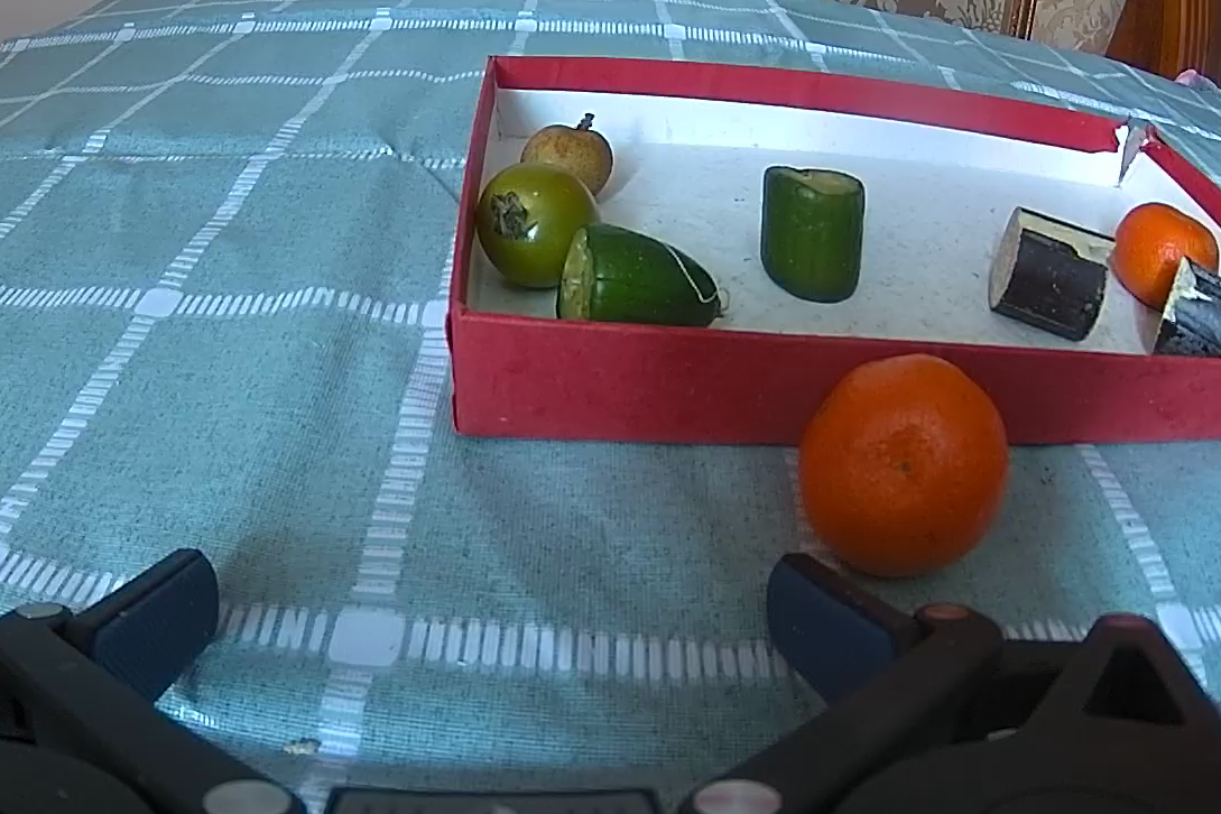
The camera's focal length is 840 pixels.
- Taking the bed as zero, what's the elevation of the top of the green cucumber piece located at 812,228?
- Approx. 35 millimetres.
